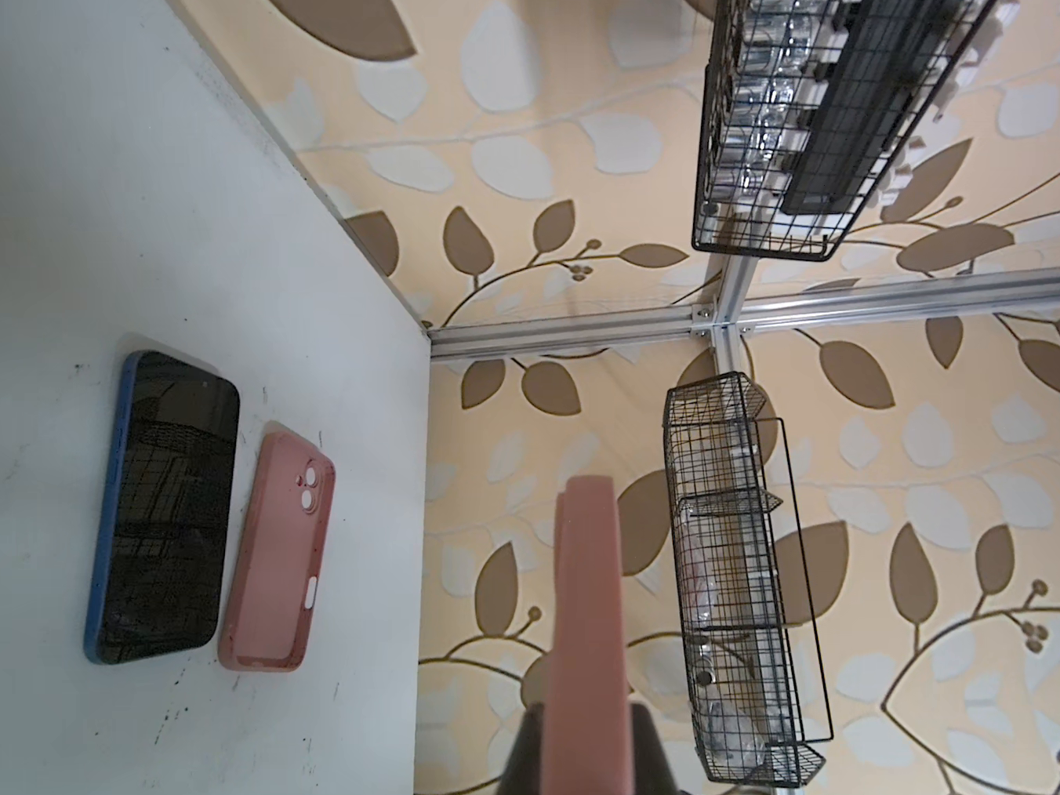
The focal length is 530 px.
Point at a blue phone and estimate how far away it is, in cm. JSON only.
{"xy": [162, 529], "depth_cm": 27.9}
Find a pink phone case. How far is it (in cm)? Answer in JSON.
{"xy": [262, 644], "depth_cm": 35.1}
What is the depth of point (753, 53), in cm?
22.7
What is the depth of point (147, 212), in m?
0.291
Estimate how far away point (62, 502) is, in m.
0.237
